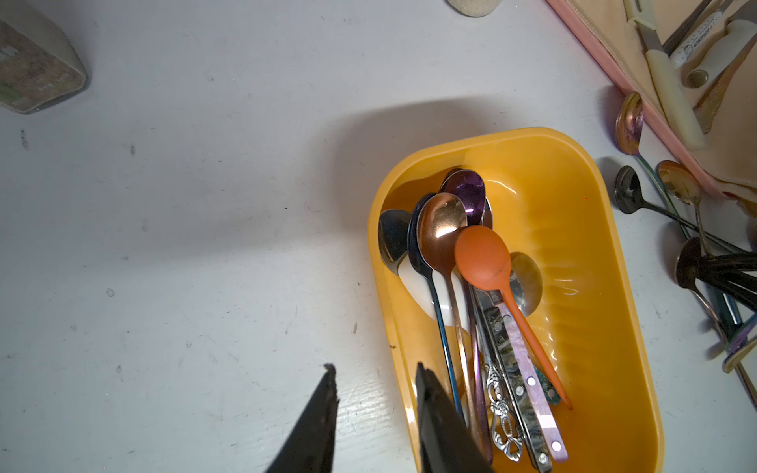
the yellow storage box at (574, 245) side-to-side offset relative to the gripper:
right by 15.0 centimeters
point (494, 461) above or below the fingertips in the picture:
below
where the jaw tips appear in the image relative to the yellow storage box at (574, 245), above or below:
below
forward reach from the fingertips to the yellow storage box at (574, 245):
11.2 centimeters
